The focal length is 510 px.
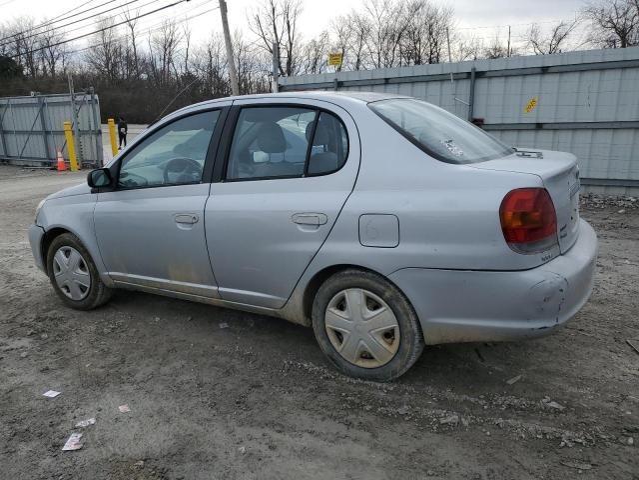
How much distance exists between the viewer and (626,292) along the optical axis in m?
4.55

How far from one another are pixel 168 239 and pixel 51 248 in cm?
150

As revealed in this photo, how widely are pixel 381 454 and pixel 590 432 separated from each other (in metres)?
1.07

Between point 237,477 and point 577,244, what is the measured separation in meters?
2.24

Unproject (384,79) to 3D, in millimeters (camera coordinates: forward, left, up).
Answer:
(11141, -1422, 3484)

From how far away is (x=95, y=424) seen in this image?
9.34 feet

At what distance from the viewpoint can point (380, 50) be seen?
5247cm

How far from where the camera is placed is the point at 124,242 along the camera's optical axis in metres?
3.94

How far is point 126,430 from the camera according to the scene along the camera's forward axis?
2777 millimetres

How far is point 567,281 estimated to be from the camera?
260 centimetres

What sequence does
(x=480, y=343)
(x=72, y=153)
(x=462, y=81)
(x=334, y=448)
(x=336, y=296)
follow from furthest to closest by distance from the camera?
(x=72, y=153)
(x=462, y=81)
(x=480, y=343)
(x=336, y=296)
(x=334, y=448)

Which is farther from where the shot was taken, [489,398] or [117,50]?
[117,50]

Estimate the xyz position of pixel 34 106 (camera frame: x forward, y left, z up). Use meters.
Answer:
(18.77, 10.44, 4.88)

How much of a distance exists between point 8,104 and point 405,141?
21452 millimetres

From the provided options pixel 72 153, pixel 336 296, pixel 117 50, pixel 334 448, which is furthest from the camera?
pixel 117 50

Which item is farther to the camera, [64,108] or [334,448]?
[64,108]

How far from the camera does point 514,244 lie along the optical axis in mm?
2510

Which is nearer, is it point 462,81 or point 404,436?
point 404,436

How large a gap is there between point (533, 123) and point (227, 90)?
3973 cm

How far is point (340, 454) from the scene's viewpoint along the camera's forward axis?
2.53 meters

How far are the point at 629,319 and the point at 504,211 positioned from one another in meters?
2.23

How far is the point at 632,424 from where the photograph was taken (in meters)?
2.65

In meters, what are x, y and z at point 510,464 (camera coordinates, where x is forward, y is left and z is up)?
(2.38, -0.89, -1.04)
